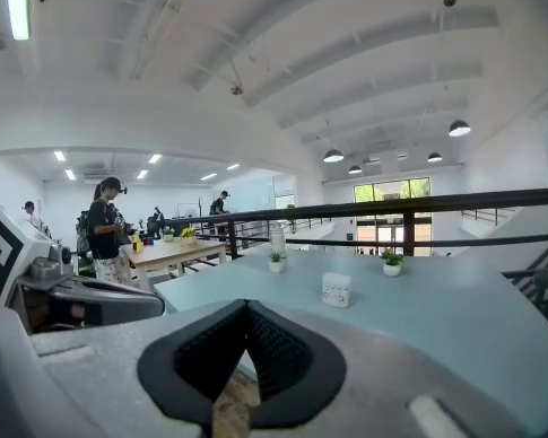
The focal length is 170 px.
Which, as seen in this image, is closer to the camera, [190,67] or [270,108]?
[190,67]

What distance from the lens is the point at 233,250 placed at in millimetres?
1654

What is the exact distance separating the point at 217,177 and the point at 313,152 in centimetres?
369.1

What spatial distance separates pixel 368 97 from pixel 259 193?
4.199 m

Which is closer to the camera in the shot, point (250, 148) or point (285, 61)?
point (285, 61)

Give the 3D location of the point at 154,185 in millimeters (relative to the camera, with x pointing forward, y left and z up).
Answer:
(4826, 3954, 1131)

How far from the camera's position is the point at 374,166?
5.811 metres

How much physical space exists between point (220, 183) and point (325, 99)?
13.830 feet

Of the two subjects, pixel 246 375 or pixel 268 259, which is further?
pixel 268 259

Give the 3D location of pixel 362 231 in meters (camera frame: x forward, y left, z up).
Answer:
(6.495, -3.473, -0.504)

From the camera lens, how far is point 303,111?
4.291 metres

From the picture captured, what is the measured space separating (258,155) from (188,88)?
7.228 feet

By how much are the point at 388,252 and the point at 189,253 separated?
1288 mm

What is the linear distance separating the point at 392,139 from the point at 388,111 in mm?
1237

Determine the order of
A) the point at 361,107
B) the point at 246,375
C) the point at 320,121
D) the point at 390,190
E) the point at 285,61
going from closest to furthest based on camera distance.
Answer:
the point at 246,375, the point at 285,61, the point at 361,107, the point at 320,121, the point at 390,190

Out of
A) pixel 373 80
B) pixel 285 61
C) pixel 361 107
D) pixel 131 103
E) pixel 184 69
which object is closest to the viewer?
pixel 131 103

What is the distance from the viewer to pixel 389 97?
332.9cm

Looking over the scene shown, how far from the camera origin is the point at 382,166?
550.2cm

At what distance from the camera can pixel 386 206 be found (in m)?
0.843

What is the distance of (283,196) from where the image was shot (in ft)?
19.408

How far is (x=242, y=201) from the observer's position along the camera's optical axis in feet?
18.825

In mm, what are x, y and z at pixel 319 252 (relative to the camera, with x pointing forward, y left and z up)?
(989, -265, -193)

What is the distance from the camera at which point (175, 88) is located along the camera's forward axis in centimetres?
244.9
